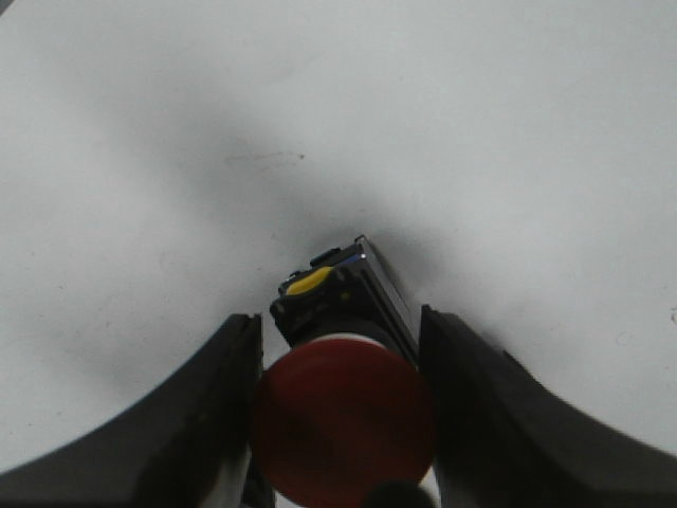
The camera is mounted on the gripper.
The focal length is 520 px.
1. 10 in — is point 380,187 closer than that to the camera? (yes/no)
Yes.
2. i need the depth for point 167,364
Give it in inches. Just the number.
6.9
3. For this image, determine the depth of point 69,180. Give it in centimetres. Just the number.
16.1
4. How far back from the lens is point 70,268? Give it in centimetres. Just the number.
16.5
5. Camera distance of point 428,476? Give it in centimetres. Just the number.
18.5
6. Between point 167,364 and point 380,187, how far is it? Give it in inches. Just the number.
3.6
